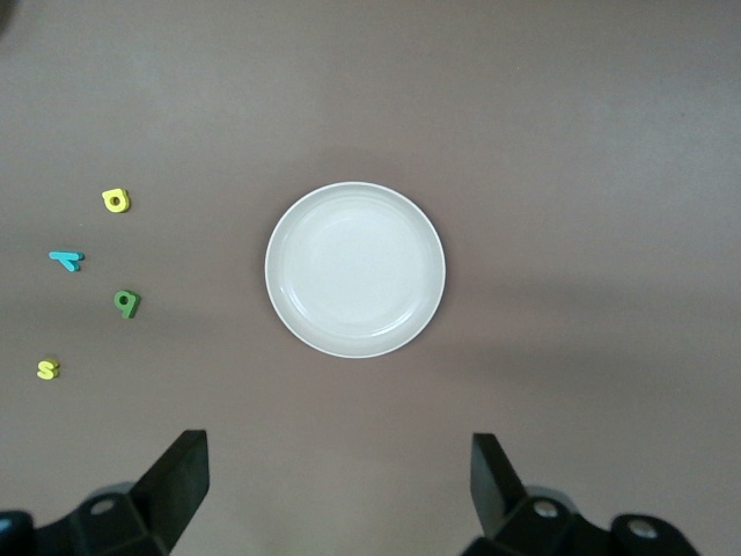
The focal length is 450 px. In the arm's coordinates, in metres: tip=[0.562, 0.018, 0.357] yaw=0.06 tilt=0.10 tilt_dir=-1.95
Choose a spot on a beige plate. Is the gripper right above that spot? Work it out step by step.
Beige plate: pixel (356, 268)
Going straight down, the gripper lands at: (374, 268)
Error right in the picture ≈ -0.021 m
Error up in the picture ≈ -0.001 m
Picture right, in the arm's axes = (cos(yaw), sin(yaw)) = (cos(0.06), sin(0.06)) = (0.998, 0.060)
Picture up, in the arm's axes = (-sin(yaw), cos(yaw)) = (-0.060, 0.998)
Move = error right × picture right + error up × picture up = -0.021 × (0.998, 0.060) + (-0.001) × (-0.060, 0.998) = (-0.021, -0.002) m
Target = tip + move = (0.562, 0.018) + (-0.021, -0.002) = (0.541, 0.016) m
Distance to move = √((-0.021)² + (-0.002)²) = 0.021 m
Lined up (within 0.02 m)? 0.021 ≥ 0.02, so no
